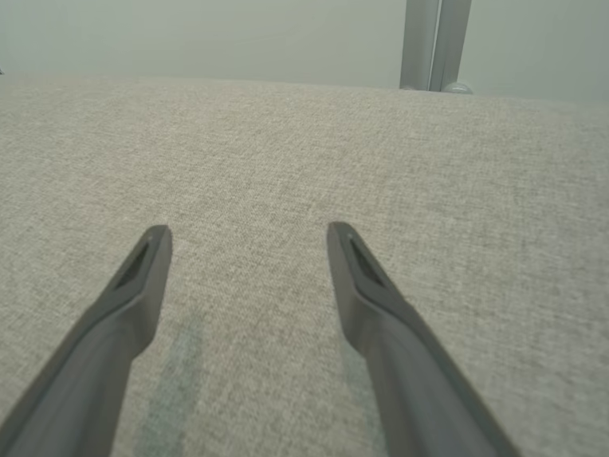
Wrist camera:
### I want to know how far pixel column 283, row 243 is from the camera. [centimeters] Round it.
The depth is 14 centimeters.

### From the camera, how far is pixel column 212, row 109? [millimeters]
Maybe 245 millimeters.

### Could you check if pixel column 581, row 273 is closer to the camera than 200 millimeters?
yes

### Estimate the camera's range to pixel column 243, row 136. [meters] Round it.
About 0.21 meters.

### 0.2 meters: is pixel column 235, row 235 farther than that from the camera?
no

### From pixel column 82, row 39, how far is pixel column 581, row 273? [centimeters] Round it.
Close to 86 centimeters.

